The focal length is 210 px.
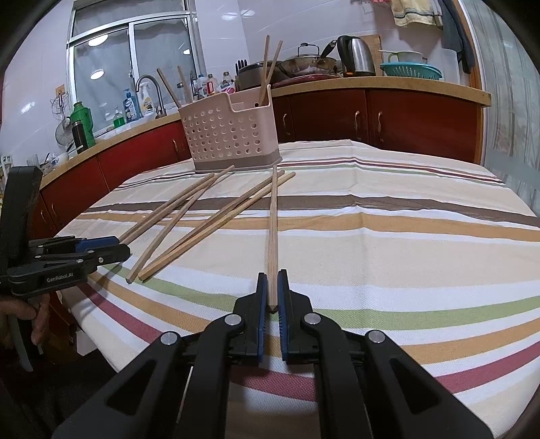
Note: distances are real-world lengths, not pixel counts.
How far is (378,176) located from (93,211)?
624 mm

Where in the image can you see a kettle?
(357, 56)

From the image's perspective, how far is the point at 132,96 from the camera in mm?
977

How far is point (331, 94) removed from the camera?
602 millimetres

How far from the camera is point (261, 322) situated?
0.272ft

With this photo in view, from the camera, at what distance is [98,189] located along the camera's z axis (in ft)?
2.174

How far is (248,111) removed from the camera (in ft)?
0.958

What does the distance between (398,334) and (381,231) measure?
0.092 meters

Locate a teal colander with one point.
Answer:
(411,70)

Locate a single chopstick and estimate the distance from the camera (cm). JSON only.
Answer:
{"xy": [273, 222], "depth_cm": 18.4}

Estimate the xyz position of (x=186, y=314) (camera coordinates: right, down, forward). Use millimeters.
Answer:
(-55, 56, 119)

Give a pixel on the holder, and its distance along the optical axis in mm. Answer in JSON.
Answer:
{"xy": [231, 134], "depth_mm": 325}

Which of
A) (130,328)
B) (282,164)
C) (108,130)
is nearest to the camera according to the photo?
(130,328)

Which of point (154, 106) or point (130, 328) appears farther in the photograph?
point (154, 106)

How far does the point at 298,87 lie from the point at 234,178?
618 millimetres

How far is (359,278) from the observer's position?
0.122 meters

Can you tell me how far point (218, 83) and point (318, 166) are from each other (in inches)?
53.52

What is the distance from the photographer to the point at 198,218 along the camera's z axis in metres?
0.228

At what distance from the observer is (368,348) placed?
0.062 meters

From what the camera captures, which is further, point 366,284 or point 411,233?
point 411,233

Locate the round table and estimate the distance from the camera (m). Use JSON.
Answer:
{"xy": [405, 236], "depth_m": 0.143}

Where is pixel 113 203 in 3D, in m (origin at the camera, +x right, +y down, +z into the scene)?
(-0.376, -0.059, 0.385)
